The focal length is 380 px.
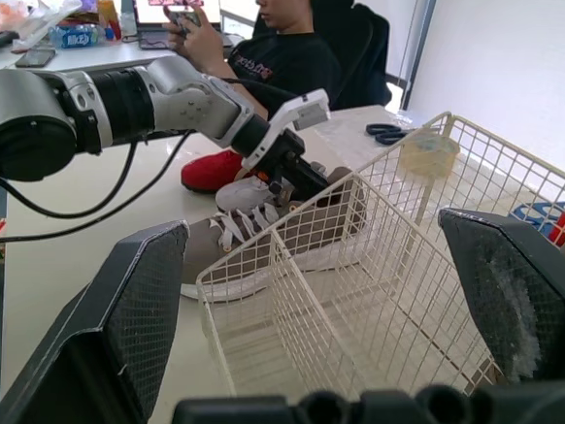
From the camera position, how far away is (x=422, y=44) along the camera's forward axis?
1.049 m

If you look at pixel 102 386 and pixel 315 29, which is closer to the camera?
pixel 102 386

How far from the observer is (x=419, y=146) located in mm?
327

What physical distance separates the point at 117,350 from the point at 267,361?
32.6 cm

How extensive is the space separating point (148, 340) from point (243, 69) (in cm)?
109.3

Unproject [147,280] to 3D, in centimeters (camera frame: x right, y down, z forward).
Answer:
(-2.7, 1.4, 7.5)

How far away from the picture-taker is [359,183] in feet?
1.005

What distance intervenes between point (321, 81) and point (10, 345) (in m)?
0.855

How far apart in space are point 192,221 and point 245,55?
0.753 metres

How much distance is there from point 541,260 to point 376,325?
1.180 feet

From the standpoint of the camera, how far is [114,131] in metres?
0.331

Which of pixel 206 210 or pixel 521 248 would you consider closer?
pixel 521 248

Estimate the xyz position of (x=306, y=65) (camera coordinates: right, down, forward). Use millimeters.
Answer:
(61, -376, 966)

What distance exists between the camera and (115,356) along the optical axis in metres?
0.062

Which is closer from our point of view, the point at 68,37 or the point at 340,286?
the point at 340,286

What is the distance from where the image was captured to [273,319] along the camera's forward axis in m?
0.404

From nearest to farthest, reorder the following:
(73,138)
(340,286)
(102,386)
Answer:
(102,386) < (73,138) < (340,286)

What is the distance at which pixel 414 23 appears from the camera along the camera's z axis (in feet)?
3.435

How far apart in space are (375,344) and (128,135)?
0.315 metres

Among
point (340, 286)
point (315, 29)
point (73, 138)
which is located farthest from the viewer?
point (315, 29)

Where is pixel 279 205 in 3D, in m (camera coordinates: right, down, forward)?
(-0.004, -0.008, 0.446)

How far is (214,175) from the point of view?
56.5 centimetres

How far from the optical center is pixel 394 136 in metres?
0.768
